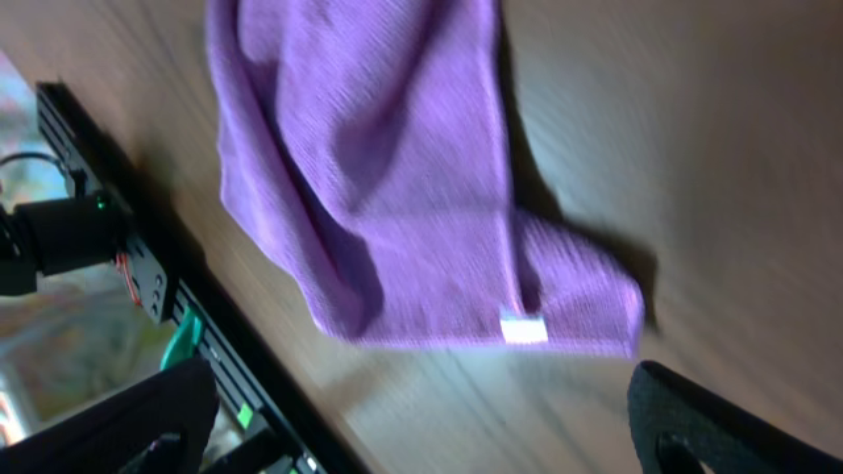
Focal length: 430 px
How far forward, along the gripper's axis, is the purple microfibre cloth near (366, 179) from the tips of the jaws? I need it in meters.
0.116
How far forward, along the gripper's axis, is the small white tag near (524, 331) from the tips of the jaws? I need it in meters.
0.079
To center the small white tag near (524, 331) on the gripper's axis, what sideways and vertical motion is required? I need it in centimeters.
4.6 right / 4.3 down
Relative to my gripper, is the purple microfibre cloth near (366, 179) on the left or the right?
left
